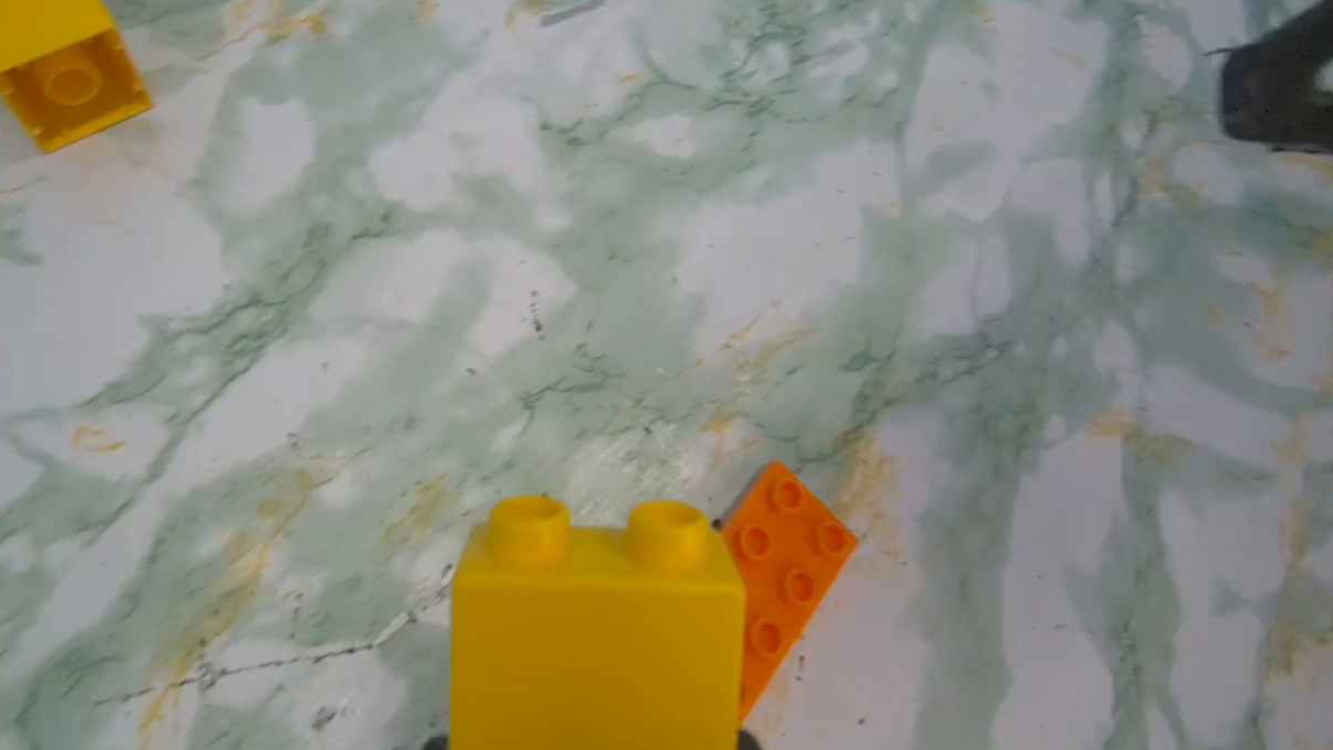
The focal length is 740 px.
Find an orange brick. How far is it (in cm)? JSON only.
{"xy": [791, 547], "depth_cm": 20.5}
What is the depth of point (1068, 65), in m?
0.312
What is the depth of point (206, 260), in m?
0.207
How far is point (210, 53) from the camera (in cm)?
22.8
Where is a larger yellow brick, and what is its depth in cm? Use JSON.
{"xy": [592, 617], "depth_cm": 8.2}
